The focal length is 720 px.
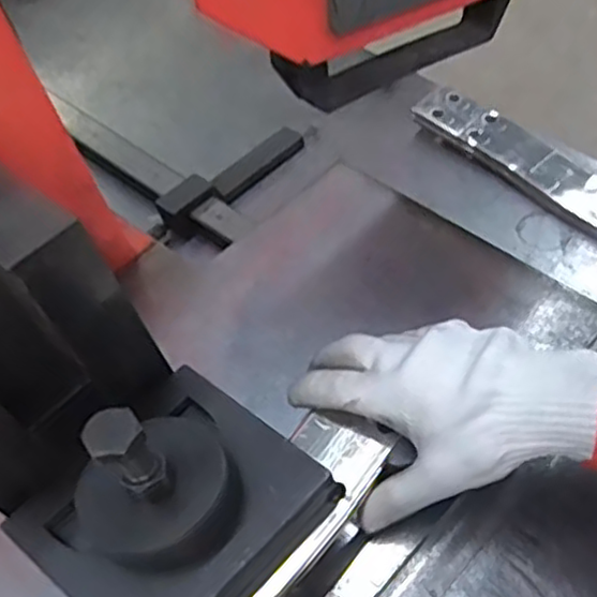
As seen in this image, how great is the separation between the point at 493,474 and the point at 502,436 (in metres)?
0.023

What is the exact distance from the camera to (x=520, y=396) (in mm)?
346

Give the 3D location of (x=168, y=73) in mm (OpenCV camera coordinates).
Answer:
(-145, -264, 993)

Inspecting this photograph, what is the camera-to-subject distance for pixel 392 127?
859mm

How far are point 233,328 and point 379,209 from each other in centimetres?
14.8

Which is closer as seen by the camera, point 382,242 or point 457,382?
point 457,382

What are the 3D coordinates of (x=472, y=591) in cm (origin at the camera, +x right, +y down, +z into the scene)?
(9.4, 16.0, 36.8)

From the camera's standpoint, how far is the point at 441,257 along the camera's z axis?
52.7 cm

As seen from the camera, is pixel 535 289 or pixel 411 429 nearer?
pixel 411 429

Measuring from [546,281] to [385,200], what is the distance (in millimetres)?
144

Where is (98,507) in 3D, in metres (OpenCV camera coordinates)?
(-0.098, 0.105, 0.373)

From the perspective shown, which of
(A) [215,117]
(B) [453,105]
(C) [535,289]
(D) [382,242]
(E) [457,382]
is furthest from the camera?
(A) [215,117]

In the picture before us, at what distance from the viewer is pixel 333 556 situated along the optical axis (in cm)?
40.5

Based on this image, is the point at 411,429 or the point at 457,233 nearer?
the point at 411,429

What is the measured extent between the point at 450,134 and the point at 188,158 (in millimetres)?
308

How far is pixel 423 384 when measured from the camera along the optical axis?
14.63 inches

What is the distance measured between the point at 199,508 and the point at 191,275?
230 millimetres

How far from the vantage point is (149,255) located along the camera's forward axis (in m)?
0.572

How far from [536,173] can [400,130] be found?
6.87 inches

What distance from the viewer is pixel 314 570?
0.405 meters

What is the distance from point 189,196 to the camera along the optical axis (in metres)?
0.804

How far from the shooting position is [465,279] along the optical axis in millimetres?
508

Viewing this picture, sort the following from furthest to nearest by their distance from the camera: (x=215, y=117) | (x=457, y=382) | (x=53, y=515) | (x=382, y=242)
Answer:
(x=215, y=117) > (x=382, y=242) > (x=53, y=515) > (x=457, y=382)
